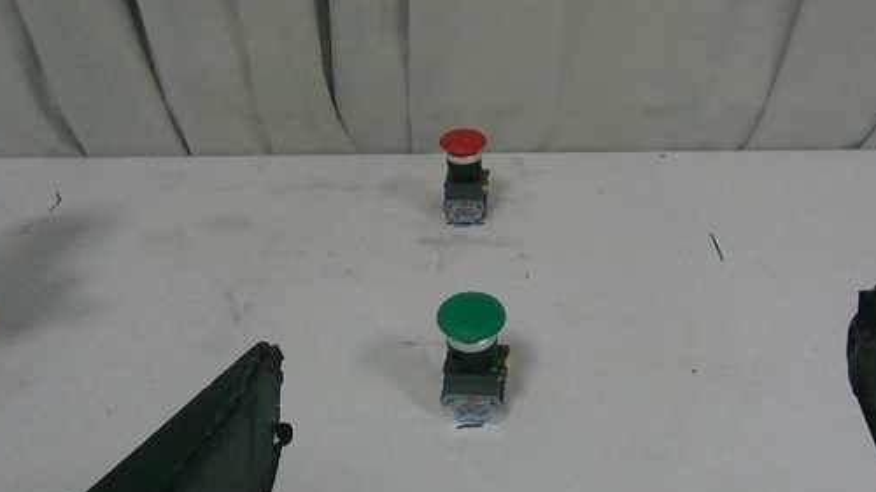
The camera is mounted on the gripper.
Q: How much space is there between your fingertips and the green-capped button at pixel x=472, y=316 in cm? Round it.
A: My estimate: 29 cm.
